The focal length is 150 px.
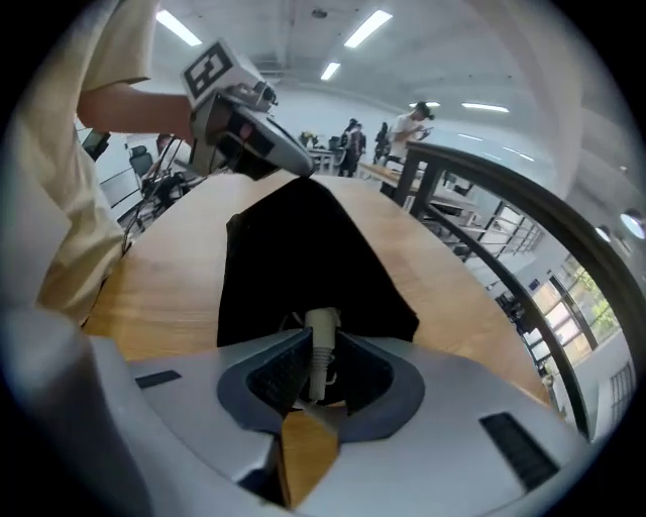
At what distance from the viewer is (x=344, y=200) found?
1.596ft

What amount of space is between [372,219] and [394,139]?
5.982ft

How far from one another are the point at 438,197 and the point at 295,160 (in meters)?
0.957

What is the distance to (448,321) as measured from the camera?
18.0 centimetres

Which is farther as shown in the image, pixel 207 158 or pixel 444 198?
pixel 444 198

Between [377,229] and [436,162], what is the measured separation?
0.394m

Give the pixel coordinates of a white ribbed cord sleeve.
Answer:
(324, 326)

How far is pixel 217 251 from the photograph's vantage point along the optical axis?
0.241 meters

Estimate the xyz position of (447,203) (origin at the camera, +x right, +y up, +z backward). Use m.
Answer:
(0.798, 0.321, -0.782)

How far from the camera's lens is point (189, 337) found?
0.133 m

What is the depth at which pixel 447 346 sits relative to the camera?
151 mm

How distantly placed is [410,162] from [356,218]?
1.523 feet

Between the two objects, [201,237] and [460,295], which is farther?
[201,237]

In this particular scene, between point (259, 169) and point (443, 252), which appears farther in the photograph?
point (443, 252)

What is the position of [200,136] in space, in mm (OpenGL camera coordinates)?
(-135, 129, -116)

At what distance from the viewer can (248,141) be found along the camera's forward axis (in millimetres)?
125

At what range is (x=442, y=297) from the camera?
0.215 metres

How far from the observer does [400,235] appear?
35.0cm
